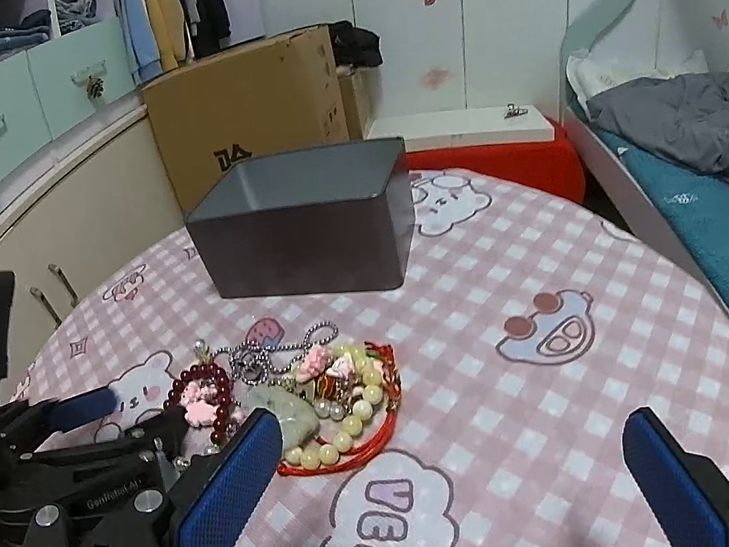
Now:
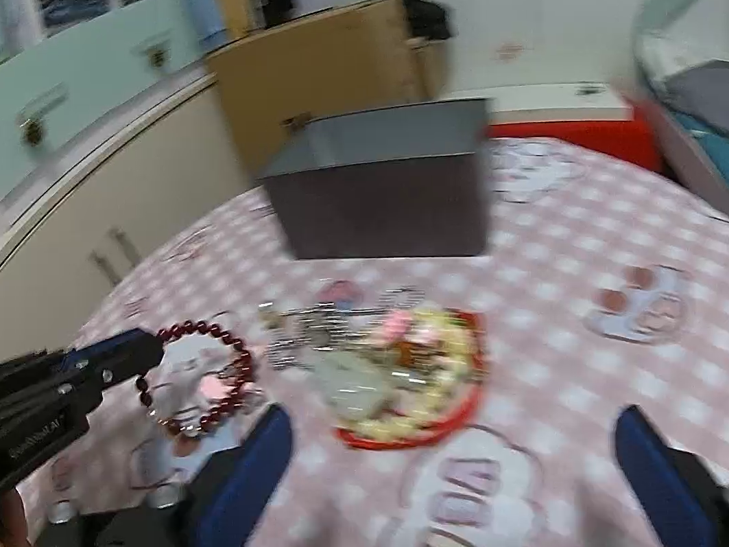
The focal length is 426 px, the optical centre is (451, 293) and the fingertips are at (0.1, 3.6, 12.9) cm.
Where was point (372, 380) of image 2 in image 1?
[296, 412]
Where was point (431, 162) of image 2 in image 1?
[346, 204]
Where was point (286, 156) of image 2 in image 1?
[214, 198]
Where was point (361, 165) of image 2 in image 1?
[282, 208]
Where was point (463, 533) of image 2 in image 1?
out of view
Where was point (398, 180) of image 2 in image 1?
[315, 223]
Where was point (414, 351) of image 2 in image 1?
[335, 384]
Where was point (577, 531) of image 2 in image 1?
[491, 541]
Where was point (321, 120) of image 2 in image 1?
[248, 158]
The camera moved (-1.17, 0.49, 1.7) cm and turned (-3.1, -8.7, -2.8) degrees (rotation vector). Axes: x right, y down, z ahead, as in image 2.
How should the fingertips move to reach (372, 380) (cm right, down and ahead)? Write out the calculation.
Same point in image 1: (296, 412)
Lens distortion: too large to triangulate
Depth by eye ≈ 19.1 cm
Right of the camera = (x - centre x) · depth / focal length = (372 - 451) · 19.1 / 426 = -3.5 cm
Down from the camera = (y - centre y) · depth / focal length = (380 - 293) · 19.1 / 426 = 3.9 cm
Offset = (right, down, depth) - fingertips = (-3.5, 3.9, 19.1) - (0.1, 3.6, 12.9) = (-3.6, 0.3, 6.2) cm
If I closed now, would that point be between the fingertips? no
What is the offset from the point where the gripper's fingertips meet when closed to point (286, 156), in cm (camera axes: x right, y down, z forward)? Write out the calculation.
Same point in image 1: (214, 198)
Lens distortion: noticeable, but triangulation still works here
Without the rotation = (214, 198) rotated by (3.1, 8.7, 2.8) degrees = (295, 171)
Disparity in y = 171 - 156 = 15 px
Pixels from centre = 171 - 293 = -122 px
Depth = (focal length · move down - pixels from centre · move ahead) / disparity = (426 · 0.49 - (-122) · 1.7) / 15 = (208.74 - (-207.4)) / 15 = 416.14 / 15 = 27.7 cm
Right of the camera ≈ -11.8 cm
Down from the camera ≈ -9.8 cm
Offset = (right, down, depth) - fingertips = (-11.8, -9.8, 27.7) - (0.1, 3.6, 12.9) = (-11.9, -13.4, 14.8) cm
If I closed now, would that point be between the fingertips? no
